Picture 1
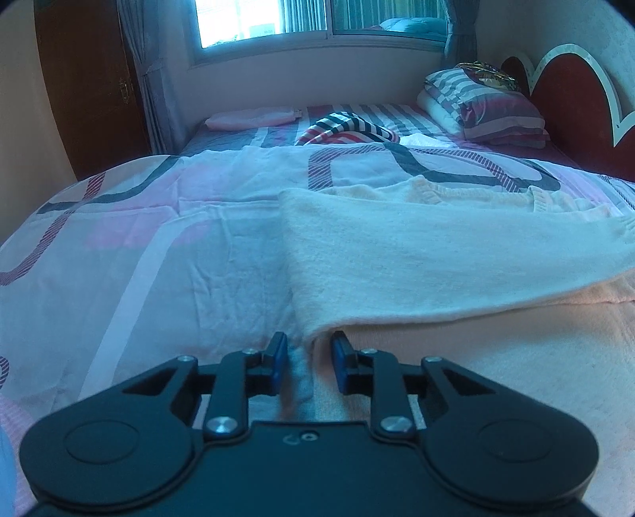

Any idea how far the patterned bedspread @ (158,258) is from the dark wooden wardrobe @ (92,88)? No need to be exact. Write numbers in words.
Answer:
two hundred twelve centimetres
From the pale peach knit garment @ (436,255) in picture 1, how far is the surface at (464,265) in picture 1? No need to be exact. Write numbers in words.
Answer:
two centimetres
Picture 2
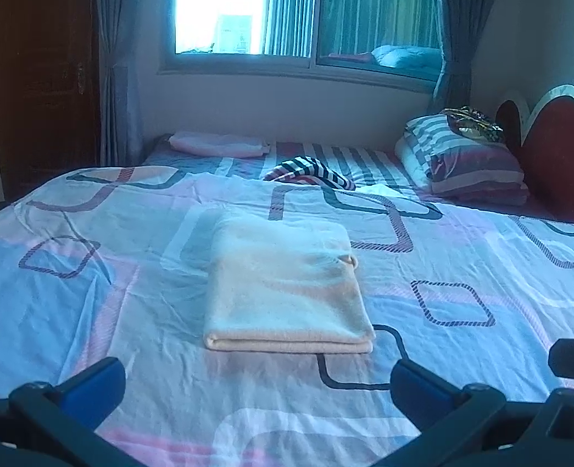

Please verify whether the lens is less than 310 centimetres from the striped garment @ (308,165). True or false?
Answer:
true
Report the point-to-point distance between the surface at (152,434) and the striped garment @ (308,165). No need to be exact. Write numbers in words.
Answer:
one hundred nine centimetres
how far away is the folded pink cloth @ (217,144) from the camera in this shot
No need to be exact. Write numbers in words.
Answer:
two hundred three centimetres
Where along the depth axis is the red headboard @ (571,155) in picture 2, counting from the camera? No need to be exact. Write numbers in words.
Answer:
one hundred fifty-one centimetres
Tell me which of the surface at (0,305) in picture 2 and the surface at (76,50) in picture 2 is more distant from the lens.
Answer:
the surface at (76,50) in picture 2
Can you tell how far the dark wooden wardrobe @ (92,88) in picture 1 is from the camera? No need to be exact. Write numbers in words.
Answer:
one hundred twenty-nine centimetres
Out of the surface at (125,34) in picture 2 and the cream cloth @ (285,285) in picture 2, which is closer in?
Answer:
the cream cloth @ (285,285) in picture 2
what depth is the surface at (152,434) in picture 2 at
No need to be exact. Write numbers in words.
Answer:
thirty centimetres
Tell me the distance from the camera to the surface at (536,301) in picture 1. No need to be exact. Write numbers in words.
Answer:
sixteen centimetres
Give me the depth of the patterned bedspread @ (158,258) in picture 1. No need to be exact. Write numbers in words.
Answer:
twenty-two centimetres
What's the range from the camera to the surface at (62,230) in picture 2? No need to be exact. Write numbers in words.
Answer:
fifty-eight centimetres
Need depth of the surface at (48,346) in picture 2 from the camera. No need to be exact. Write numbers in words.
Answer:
thirty-seven centimetres
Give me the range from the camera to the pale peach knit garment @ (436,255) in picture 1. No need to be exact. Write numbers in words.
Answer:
nineteen centimetres
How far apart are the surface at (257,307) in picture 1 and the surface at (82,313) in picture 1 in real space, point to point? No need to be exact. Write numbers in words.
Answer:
fourteen centimetres
